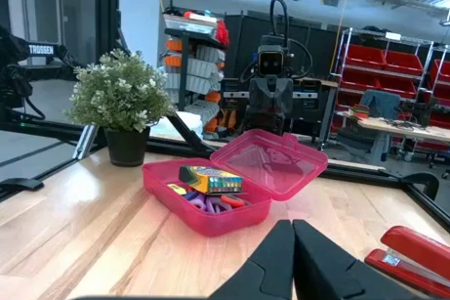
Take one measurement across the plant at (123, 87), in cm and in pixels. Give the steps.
Actual size ~ 13.5 cm
Edge pixels: (115, 130), (130, 56)
Apparent size = sqrt((130 - 115)**2 + (130 - 56)**2) = 76 px
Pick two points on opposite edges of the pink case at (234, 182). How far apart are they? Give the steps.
Actual size ~ 29.2 cm
Edge pixels: (166, 205), (324, 154)
Apparent size = sqrt((324 - 166)**2 + (205 - 154)**2) = 166 px
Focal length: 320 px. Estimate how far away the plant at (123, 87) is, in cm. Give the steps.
Distance = focal length * actual size / apparent size = 320 * 13.5 / 76 = 56.8 cm
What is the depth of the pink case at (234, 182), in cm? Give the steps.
Distance = focal length * actual size / apparent size = 320 * 29.2 / 166 = 56.3 cm
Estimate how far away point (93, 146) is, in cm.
70.7
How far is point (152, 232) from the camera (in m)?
0.431
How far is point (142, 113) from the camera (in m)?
0.572
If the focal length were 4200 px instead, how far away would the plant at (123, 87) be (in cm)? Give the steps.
Distance = focal length * actual size / apparent size = 4200 * 13.5 / 76 = 746.1 cm
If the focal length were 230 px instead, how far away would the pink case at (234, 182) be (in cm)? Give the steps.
Distance = focal length * actual size / apparent size = 230 * 29.2 / 166 = 40.5 cm
